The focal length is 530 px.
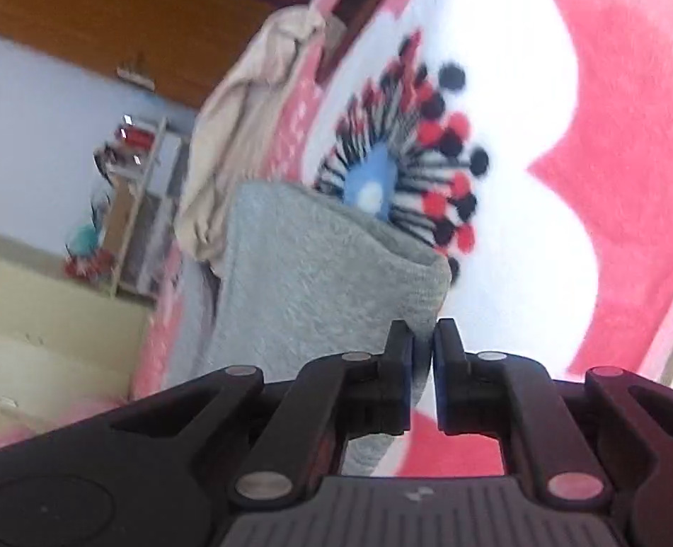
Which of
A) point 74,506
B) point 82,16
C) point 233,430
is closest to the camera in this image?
point 74,506

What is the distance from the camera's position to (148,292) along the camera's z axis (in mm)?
2389

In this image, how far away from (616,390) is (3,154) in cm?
311.5

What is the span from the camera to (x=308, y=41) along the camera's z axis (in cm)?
44.6

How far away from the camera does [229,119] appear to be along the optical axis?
448 millimetres

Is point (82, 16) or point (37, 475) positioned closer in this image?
point (37, 475)

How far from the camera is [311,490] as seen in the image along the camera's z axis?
0.211 ft

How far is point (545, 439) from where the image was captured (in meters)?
0.07

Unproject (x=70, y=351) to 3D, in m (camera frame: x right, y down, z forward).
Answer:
(-1.323, 0.396, 2.356)

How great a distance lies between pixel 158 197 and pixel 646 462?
2591mm

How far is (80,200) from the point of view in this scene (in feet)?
8.46

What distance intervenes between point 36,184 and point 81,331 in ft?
2.77

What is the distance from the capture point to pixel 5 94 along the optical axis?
2.43 metres

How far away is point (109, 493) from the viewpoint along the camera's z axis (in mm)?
59

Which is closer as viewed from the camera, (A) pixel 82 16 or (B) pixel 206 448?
(B) pixel 206 448

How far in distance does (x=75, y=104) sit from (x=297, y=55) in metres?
2.64

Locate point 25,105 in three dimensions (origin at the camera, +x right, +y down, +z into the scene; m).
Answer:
(-1.773, -0.876, 2.473)
